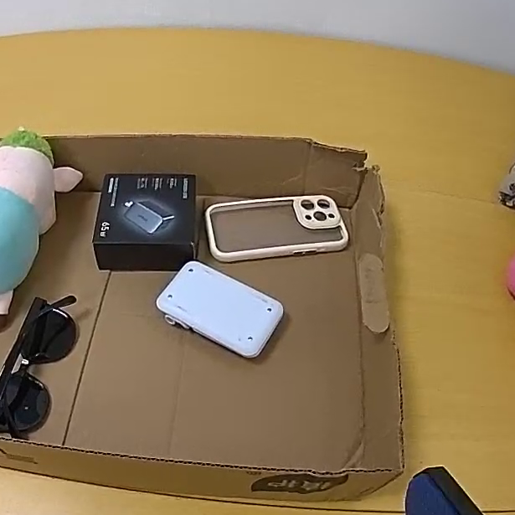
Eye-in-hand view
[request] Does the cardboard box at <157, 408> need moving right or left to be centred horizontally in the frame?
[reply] right
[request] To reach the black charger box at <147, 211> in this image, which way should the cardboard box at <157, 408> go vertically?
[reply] up
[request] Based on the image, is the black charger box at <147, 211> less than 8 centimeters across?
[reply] nope
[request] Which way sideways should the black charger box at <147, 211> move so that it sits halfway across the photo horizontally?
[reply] right
